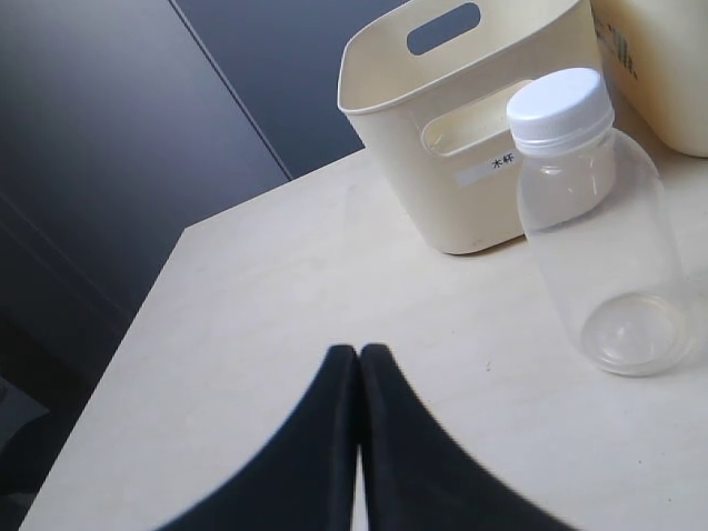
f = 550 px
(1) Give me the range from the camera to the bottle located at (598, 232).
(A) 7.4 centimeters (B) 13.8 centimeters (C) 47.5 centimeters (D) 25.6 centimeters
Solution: (D)
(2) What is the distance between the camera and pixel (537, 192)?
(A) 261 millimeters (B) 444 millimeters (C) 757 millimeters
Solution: (A)
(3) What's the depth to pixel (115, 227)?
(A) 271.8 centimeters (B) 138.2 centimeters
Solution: (B)
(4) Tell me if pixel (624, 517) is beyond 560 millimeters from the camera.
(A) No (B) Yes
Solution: (A)
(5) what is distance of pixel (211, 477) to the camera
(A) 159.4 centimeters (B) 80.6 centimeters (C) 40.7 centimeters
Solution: (C)
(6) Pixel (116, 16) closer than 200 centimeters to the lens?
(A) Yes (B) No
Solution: (A)
